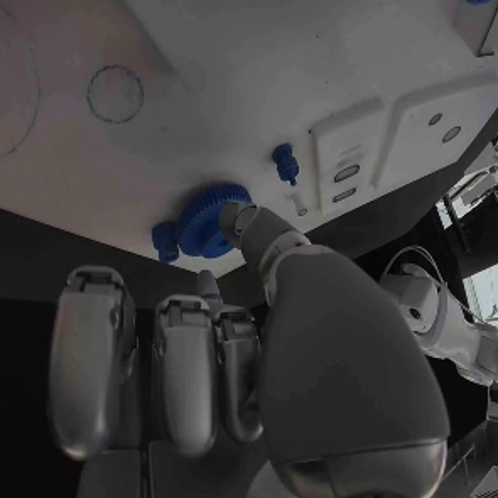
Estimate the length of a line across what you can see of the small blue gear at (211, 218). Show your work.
True span ~ 5.2 cm
Edge pixels: (196, 256), (225, 184)
Span in pixels = sqrt((225 - 196)**2 + (256 - 184)**2) = 78 px
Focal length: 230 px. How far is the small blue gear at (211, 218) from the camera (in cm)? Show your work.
Distance = focal length * true span / span in pixels = 230 * 5.2 / 78 = 15.3 cm
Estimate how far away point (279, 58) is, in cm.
8.1
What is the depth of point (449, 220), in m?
1.290
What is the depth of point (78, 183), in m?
0.092
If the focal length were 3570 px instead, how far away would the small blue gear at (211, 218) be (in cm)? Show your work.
Distance = focal length * true span / span in pixels = 3570 * 5.2 / 78 = 238.0 cm
